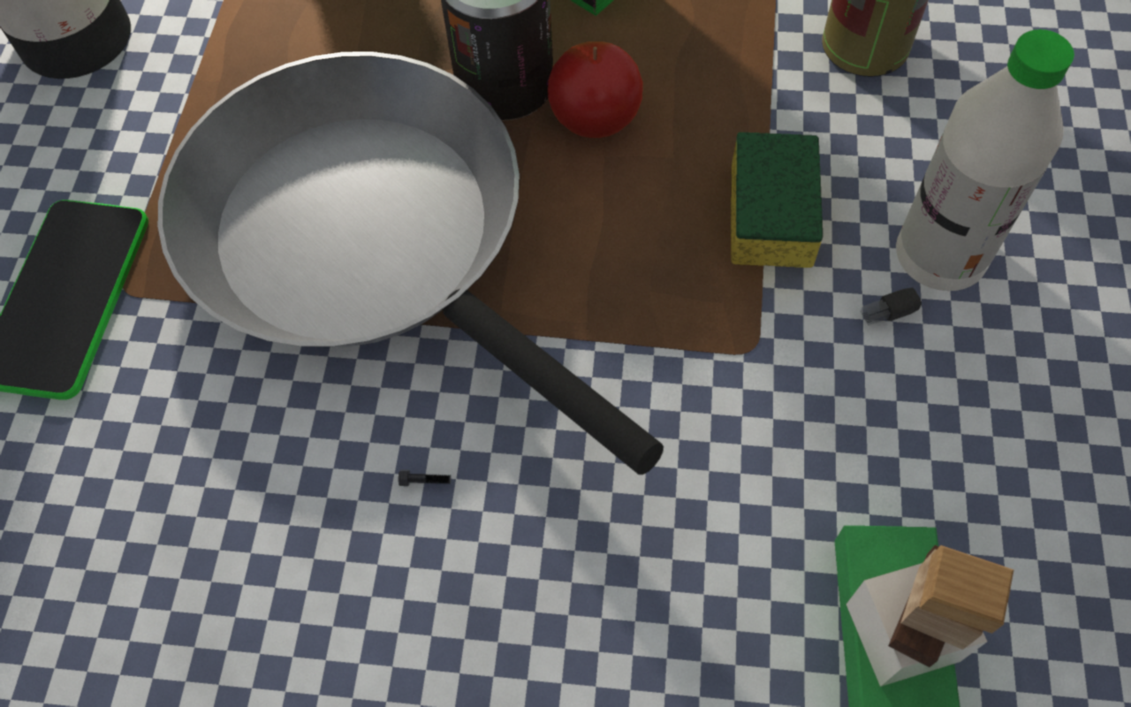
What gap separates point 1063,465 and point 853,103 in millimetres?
302

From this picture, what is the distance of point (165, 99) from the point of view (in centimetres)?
82.1

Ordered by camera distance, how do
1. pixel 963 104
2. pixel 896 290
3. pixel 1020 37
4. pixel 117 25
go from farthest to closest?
pixel 117 25, pixel 896 290, pixel 963 104, pixel 1020 37

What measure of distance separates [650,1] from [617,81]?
0.485 feet

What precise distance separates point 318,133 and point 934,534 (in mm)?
505

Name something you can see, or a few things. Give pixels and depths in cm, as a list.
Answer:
- phone [66, 296]: 72.9 cm
- block [967, 589]: 48.7 cm

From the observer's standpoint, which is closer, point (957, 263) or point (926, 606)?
point (926, 606)

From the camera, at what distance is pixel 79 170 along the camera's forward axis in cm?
79.1

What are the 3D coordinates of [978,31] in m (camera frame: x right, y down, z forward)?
(0.317, -0.247, 0.831)

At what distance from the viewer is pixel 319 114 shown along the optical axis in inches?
31.26

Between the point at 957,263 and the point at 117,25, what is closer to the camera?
the point at 957,263

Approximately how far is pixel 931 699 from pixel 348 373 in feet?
1.308

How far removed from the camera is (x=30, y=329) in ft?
2.356

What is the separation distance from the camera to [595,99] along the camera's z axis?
74.2cm

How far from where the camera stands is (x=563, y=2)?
85.6 centimetres

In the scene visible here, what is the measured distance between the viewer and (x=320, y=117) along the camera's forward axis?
79.6cm

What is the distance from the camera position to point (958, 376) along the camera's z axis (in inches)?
27.33

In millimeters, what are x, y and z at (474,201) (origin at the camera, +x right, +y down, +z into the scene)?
(-64, -107, 762)
